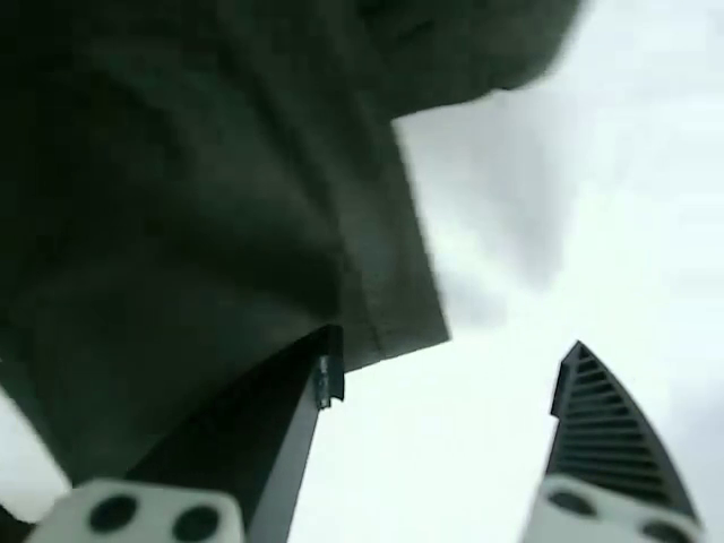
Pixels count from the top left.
In the real scene, pixel [522, 364] and pixel [589, 18] are separated by 0.09 m, point to point.
Pixel [352, 317] lies at roughly 0.14 m from the camera.
Pixel [320, 167] lies at a distance from pixel [200, 44] of about 0.04 m.
Pixel [589, 18] is at a depth of 0.10 m.
The photo places pixel [320, 167] at a depth of 0.12 m.
The estimated depth of pixel [522, 364] from the camera is 0.14 m.
Judging by eye, pixel [200, 44] is 0.11 m from the camera.
Pixel [592, 88] appears at a camera distance of 0.11 m.
